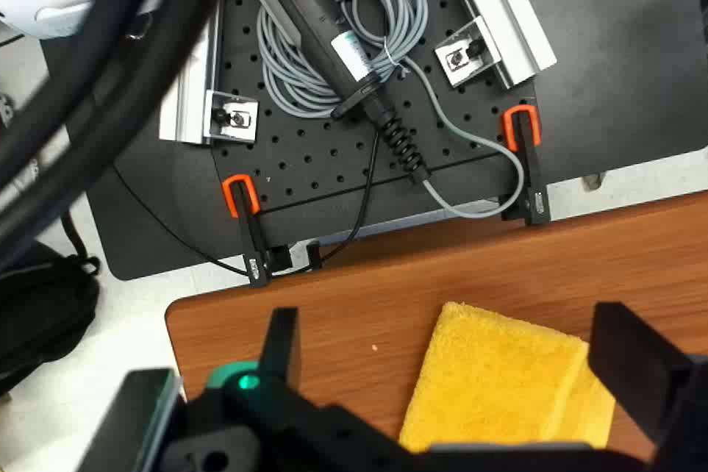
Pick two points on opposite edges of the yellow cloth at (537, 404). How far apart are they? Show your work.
True size ≈ 18.0 cm
Edges: (420, 372), (612, 425)
Size in pixels = √((612 - 420)² + (425 - 372)²) = 199 px
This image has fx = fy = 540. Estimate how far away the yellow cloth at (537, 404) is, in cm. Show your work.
Distance = focal length · true size / size in pixels = 540 · 18.0 / 199 = 48.8 cm
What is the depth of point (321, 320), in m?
0.518
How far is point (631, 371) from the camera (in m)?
0.140
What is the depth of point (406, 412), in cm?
53.0
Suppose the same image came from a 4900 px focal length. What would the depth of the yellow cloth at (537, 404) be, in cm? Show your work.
Distance = focal length · true size / size in pixels = 4900 · 18.0 / 199 = 443.2 cm
